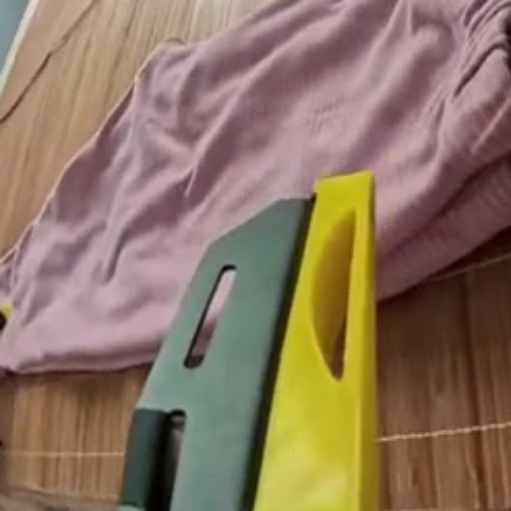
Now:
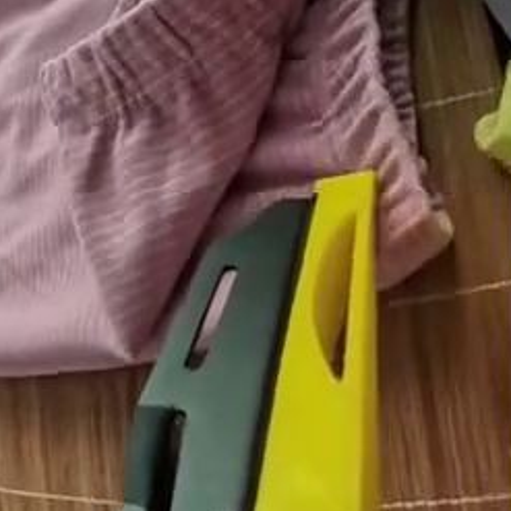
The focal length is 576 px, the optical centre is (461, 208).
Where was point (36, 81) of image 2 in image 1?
[251, 121]
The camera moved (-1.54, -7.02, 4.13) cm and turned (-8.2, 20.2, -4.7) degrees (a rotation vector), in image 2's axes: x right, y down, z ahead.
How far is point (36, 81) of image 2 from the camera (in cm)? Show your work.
Same point in image 1: (251, 121)
Lens distortion: too large to triangulate
Estimated depth: about 32.6 cm
